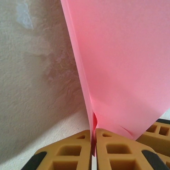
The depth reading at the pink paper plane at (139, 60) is 3.6 in.
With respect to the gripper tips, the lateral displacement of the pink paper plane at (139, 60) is 1.2 in to the right.
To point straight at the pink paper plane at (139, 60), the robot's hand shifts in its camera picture up.
